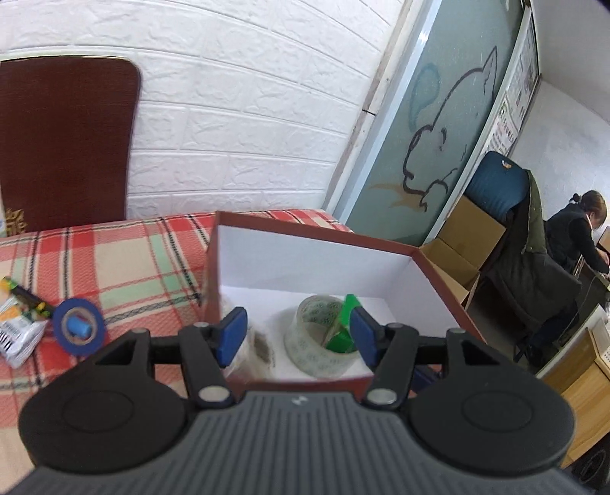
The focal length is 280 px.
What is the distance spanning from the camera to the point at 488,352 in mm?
70

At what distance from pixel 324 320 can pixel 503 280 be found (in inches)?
55.68

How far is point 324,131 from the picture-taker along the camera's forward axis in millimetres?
584

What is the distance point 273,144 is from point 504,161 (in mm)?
1312

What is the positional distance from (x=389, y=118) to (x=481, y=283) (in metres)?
1.261

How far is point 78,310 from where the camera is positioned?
0.206 meters

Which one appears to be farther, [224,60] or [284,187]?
[284,187]

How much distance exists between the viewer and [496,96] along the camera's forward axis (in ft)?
3.407

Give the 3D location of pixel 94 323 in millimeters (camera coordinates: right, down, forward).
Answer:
(-193, 73, 213)

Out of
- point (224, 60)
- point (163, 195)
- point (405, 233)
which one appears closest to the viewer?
point (224, 60)

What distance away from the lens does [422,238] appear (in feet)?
4.713

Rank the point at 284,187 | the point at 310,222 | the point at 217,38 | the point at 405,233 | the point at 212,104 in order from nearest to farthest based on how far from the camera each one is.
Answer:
the point at 217,38, the point at 212,104, the point at 310,222, the point at 284,187, the point at 405,233

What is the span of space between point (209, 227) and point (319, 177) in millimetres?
339

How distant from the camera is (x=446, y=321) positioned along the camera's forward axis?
31.8 centimetres

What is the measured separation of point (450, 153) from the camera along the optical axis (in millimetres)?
1044

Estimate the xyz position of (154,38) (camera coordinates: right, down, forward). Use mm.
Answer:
(-192, -280, 269)

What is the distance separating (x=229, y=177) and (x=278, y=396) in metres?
0.491

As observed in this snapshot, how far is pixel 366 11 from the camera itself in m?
0.428

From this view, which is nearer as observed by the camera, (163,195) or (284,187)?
(163,195)

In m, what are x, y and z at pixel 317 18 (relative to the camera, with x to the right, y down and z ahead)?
(0.036, -0.409, 0.389)

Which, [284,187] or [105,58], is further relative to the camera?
[284,187]

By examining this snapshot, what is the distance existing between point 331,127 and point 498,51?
3.493ft

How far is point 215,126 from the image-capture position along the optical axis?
1.389ft
